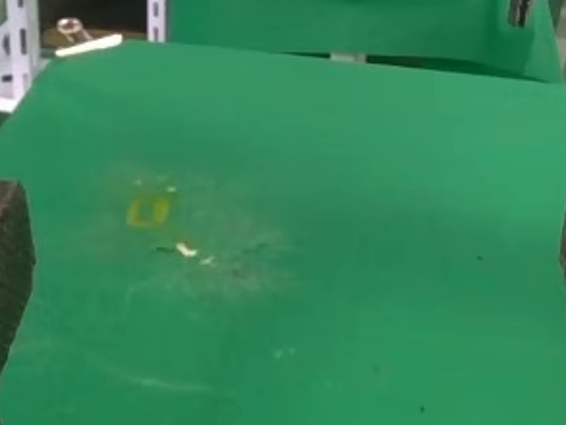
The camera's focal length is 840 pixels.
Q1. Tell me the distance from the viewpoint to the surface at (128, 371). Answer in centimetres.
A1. approximately 51.1 centimeters

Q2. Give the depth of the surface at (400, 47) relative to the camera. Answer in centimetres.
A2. approximately 132.7 centimeters

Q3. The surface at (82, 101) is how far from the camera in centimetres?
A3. approximately 73.6 centimeters

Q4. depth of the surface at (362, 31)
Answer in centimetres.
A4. approximately 131.8 centimeters

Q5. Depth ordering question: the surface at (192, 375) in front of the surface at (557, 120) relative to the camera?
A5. yes

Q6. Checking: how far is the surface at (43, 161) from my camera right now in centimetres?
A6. approximately 66.1 centimeters

